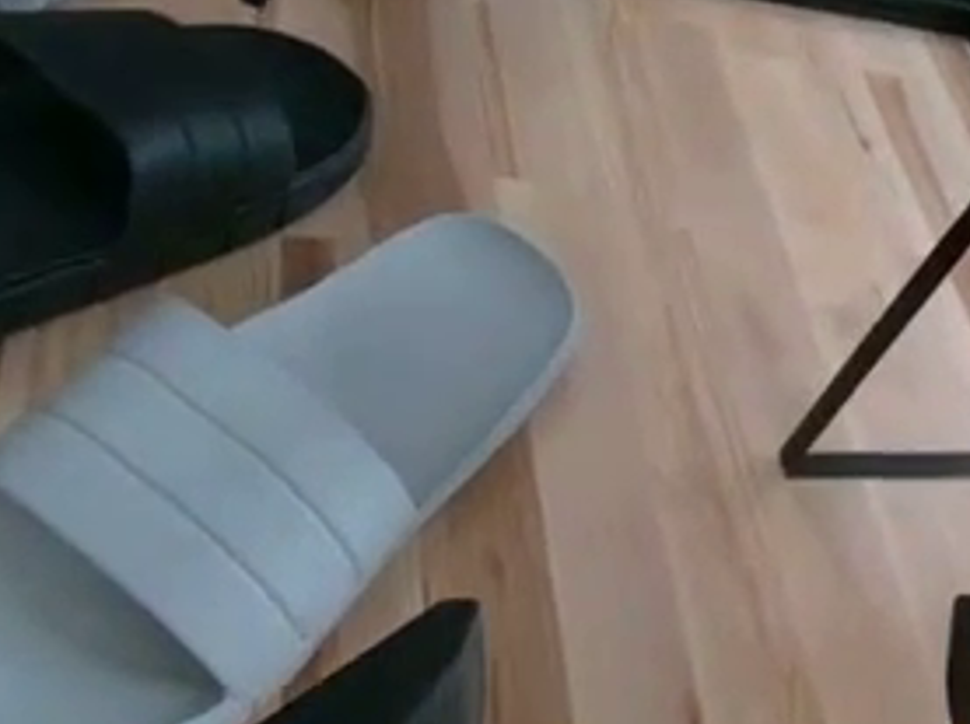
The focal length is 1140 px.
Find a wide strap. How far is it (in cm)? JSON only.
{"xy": [187, 466], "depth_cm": 29.8}
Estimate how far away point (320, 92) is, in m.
0.444
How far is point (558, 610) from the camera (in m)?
0.376
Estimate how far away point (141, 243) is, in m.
0.374
